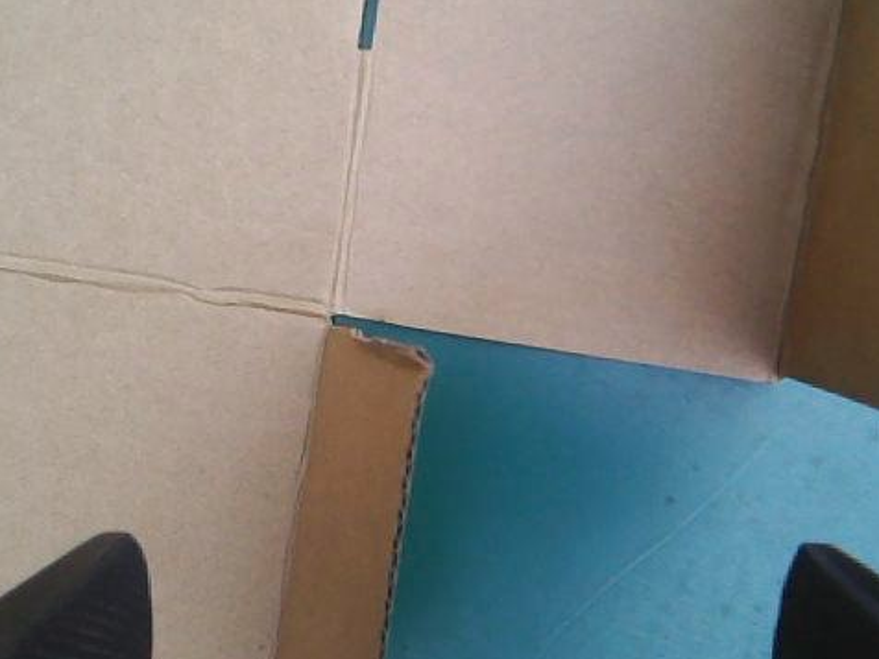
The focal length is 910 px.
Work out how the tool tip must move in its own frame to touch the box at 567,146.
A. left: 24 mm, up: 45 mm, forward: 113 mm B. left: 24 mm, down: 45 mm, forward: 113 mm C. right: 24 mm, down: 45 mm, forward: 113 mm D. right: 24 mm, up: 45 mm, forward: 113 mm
D
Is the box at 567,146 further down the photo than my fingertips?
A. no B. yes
A
